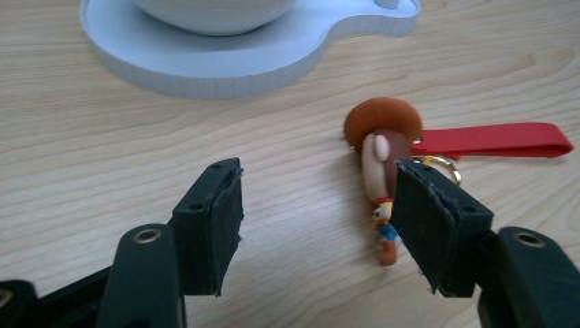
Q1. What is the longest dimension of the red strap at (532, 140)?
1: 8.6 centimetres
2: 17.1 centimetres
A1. 1

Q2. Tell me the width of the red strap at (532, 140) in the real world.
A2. 1.7 centimetres

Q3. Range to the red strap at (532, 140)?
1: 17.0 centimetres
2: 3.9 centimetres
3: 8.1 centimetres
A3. 1

